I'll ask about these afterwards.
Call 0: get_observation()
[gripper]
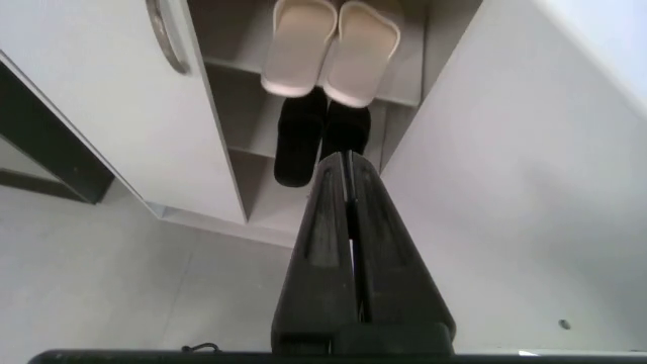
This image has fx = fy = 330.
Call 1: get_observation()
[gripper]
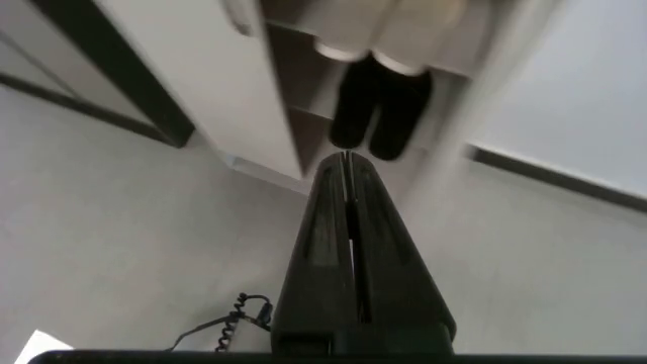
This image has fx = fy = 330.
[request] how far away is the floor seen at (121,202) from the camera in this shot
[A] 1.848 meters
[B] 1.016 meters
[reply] [B] 1.016 meters
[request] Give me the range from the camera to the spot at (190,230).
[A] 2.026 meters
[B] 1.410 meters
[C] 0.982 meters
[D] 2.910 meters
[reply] [C] 0.982 meters
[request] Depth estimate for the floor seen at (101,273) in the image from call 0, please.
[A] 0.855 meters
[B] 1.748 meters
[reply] [A] 0.855 meters
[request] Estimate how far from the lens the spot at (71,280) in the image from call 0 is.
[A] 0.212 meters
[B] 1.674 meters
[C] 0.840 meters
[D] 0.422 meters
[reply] [C] 0.840 meters
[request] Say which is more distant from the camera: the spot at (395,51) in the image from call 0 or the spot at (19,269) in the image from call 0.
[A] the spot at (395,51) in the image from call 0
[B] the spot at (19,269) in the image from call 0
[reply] [B] the spot at (19,269) in the image from call 0
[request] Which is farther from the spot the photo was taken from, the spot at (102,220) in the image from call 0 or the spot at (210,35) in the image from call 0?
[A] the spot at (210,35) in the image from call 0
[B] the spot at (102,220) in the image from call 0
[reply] [B] the spot at (102,220) in the image from call 0
